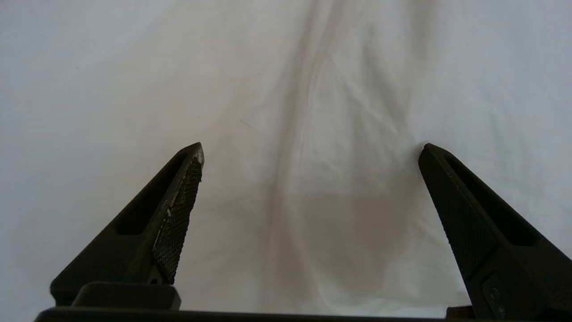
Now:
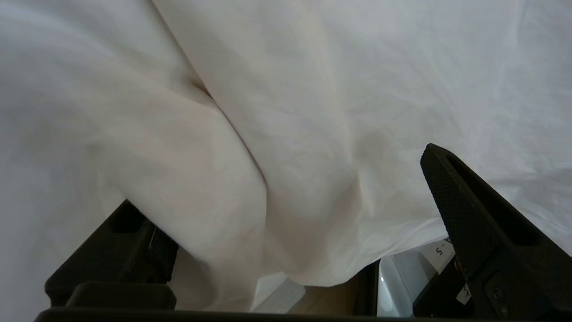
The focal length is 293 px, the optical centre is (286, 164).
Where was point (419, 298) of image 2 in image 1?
out of view
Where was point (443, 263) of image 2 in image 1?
out of view
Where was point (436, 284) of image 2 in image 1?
out of view
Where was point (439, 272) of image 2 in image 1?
out of view
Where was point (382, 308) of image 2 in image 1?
out of view
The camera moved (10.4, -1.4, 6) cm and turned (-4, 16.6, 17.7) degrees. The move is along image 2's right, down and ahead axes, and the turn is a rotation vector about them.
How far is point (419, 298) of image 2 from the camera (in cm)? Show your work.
In image 1: out of view, so can't triangulate
Estimated depth ≈ 48.9 cm
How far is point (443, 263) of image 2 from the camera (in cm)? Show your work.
In image 1: out of view, so can't triangulate
Estimated depth ≈ 49.8 cm
